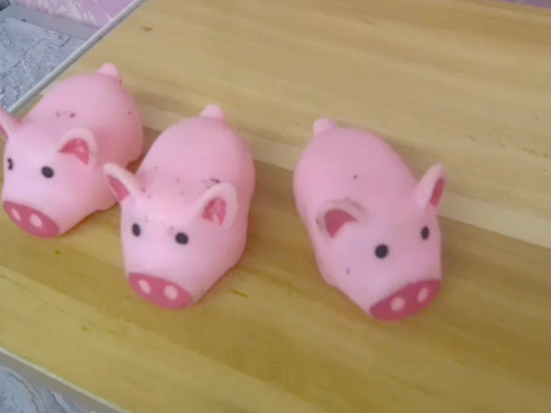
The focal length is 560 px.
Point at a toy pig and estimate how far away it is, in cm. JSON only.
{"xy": [186, 195], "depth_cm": 13.0}
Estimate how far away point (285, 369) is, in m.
0.128
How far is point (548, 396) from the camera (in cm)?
12.1
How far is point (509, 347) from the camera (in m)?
0.129
